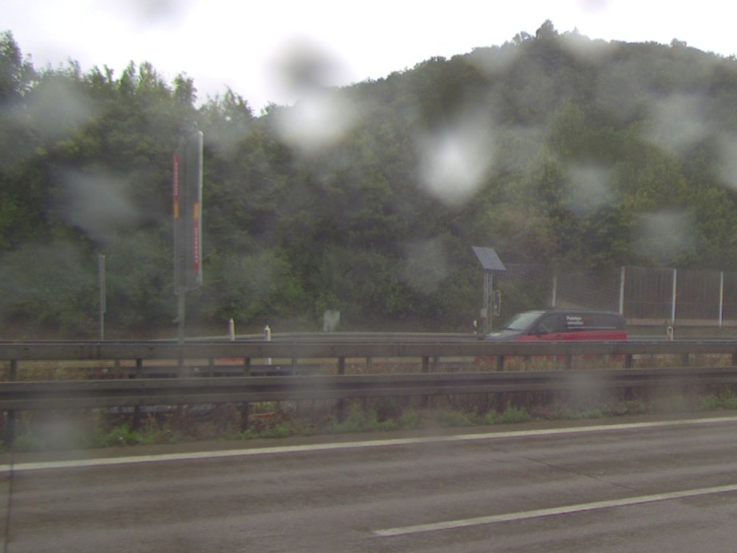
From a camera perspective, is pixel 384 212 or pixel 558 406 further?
pixel 384 212

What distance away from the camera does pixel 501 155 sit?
2141 inches

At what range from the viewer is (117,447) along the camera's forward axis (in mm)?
9366

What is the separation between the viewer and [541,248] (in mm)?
43735

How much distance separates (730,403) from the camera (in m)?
13.1

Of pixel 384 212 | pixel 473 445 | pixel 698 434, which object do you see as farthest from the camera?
pixel 384 212

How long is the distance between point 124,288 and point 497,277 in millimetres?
20278

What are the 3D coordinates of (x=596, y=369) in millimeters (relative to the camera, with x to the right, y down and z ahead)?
(3747, 1460, 12532)

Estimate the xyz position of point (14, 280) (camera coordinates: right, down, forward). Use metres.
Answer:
(-13.52, 0.20, 32.74)

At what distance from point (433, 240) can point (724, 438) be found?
33689mm

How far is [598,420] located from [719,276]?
4022cm

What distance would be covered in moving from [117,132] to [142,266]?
5.71m

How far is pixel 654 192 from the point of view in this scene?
47379mm

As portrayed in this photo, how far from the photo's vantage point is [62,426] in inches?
368

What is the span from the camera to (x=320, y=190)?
3856 centimetres

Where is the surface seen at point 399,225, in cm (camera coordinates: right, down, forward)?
(167, -247, 4007)

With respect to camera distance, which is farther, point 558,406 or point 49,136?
point 49,136

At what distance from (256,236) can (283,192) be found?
3083 mm

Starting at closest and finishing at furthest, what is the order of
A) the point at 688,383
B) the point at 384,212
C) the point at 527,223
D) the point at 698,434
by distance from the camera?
the point at 698,434 → the point at 688,383 → the point at 384,212 → the point at 527,223

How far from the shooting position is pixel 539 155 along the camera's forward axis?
152ft

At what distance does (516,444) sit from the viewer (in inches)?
461

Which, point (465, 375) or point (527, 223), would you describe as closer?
point (465, 375)

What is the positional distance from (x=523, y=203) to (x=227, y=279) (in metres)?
19.0
